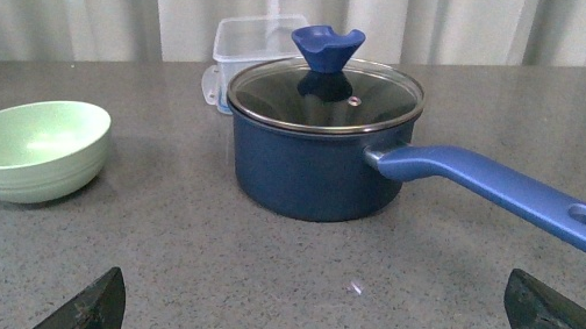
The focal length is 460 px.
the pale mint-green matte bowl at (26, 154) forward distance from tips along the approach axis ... 13.2 in
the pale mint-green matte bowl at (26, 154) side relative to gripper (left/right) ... left
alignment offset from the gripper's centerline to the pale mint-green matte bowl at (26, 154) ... left by 9.9 in / down by 5.6 in
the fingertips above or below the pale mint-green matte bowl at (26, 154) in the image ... below
